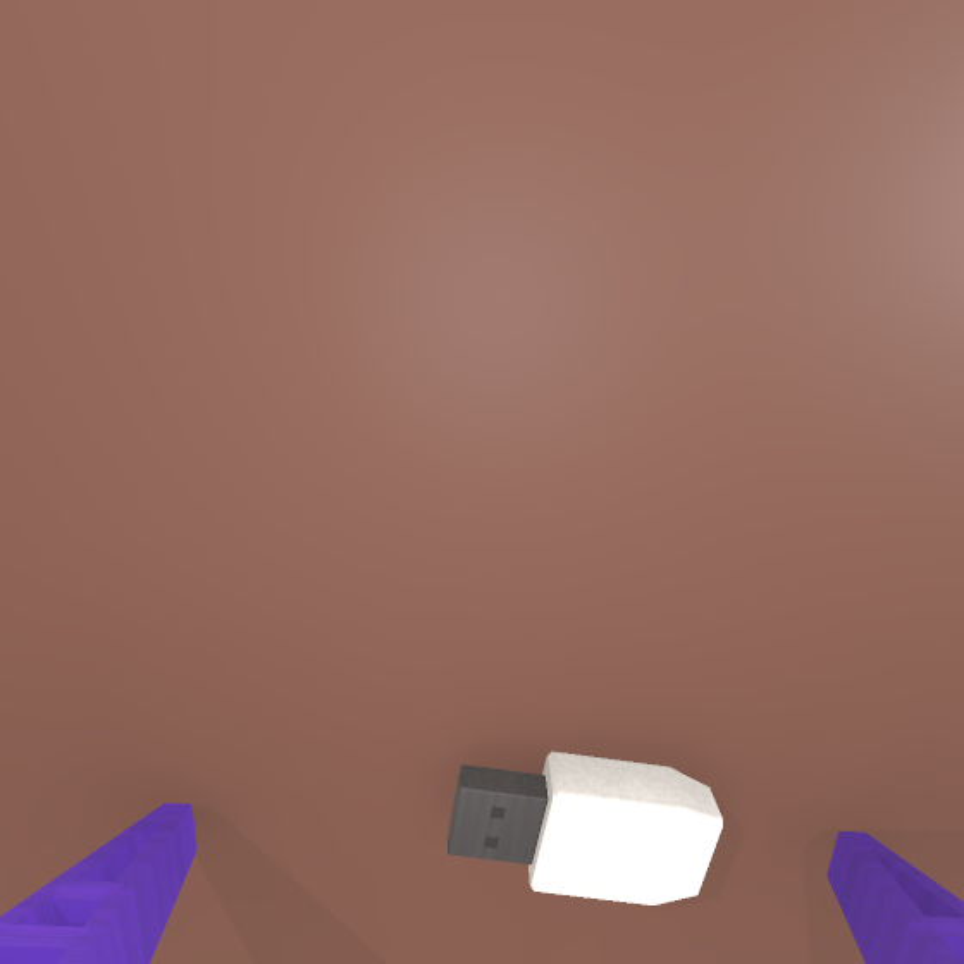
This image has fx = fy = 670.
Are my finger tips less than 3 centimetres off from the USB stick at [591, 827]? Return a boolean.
true
